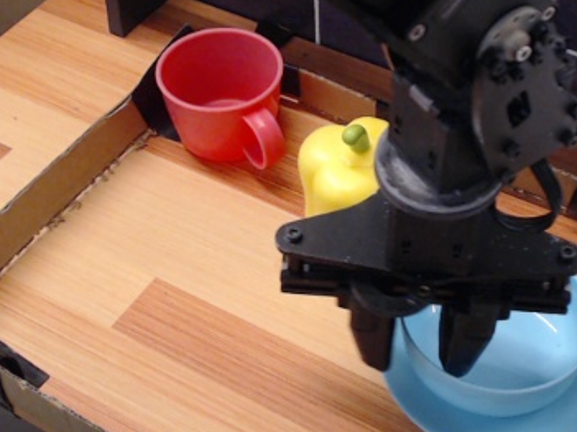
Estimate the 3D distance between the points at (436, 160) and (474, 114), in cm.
2.0
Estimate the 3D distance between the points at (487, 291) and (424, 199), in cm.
6.5
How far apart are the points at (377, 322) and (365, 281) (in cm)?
1.6
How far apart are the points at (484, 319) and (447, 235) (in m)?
0.046
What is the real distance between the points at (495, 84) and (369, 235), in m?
0.108
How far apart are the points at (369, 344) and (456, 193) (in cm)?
9.4
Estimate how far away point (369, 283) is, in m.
0.343
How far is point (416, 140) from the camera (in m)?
0.284
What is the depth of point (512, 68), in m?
0.242
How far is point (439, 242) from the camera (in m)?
0.314
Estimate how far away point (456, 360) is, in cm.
36.6
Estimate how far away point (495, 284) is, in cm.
34.0
